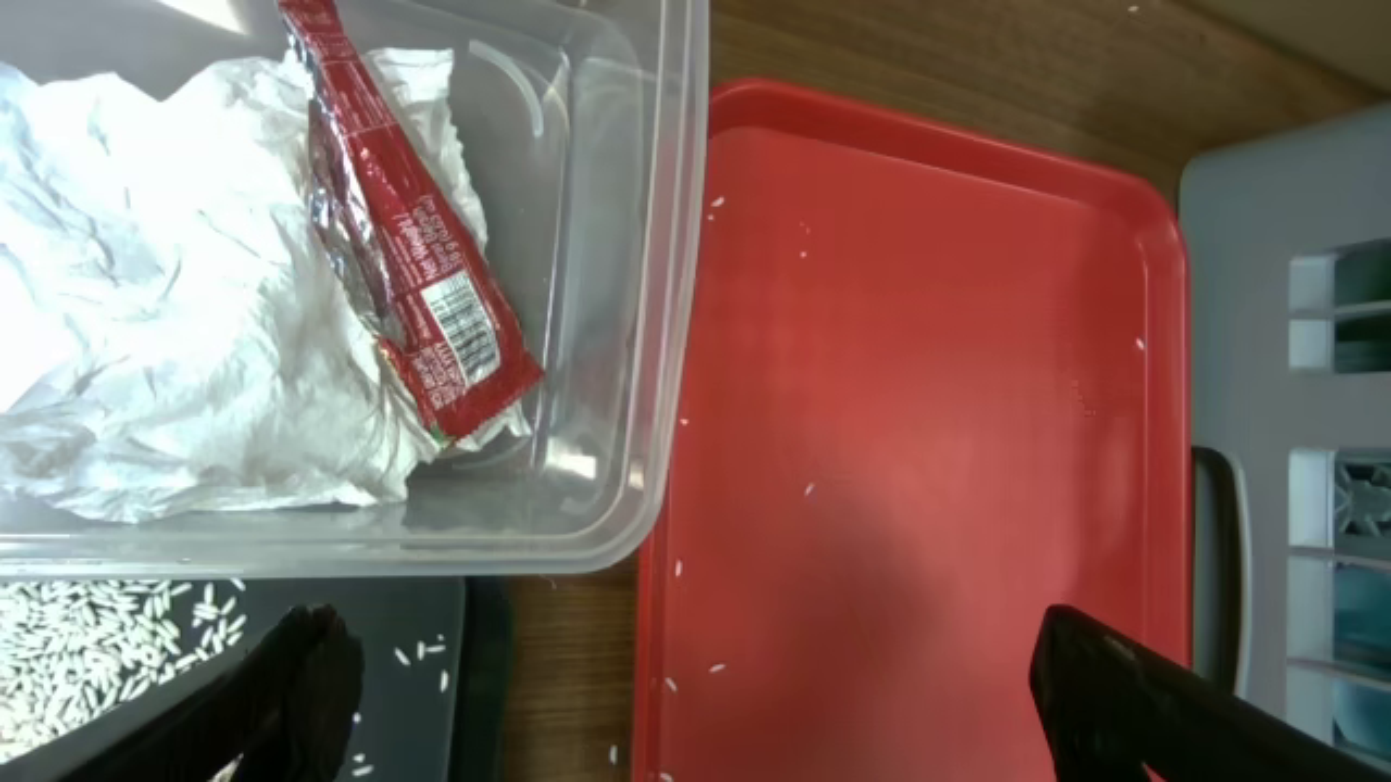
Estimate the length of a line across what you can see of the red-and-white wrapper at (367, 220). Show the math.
True span ~ 3.7 cm
Edge pixels: (327, 244), (437, 182)
Span in pixels = sqrt((437 - 327)**2 + (244 - 182)**2) = 126 px
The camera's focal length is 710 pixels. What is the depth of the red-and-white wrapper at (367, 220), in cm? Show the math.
Distance = focal length * true span / span in pixels = 710 * 3.7 / 126 = 20.8 cm
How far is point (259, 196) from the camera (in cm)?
18.2
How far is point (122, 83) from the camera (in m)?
0.185
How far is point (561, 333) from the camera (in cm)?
25.4
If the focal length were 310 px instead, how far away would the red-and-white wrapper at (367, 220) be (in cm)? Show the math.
Distance = focal length * true span / span in pixels = 310 * 3.7 / 126 = 9.1 cm
